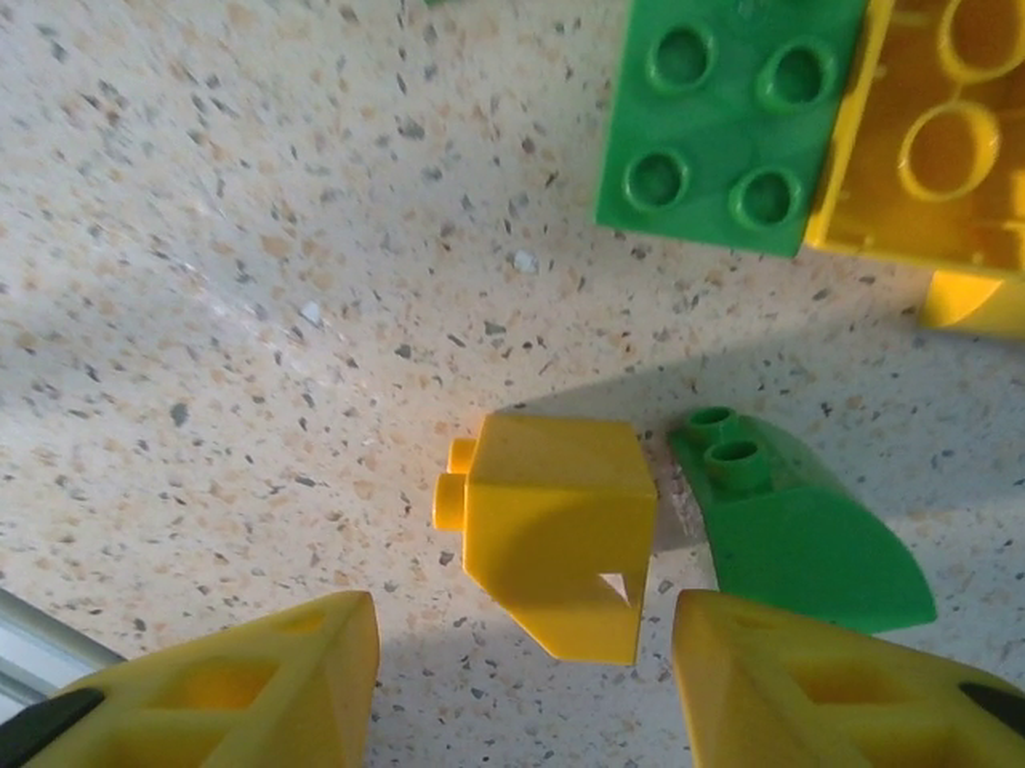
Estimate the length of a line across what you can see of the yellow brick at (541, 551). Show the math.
True size ≈ 3.9 cm
Edges: (534, 639), (552, 419)
Size in pixels = sqrt((552 - 534)^2 + (639 - 419)^2) = 221 px
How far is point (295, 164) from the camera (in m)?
0.111
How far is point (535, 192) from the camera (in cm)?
11.1
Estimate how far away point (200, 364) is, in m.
0.123
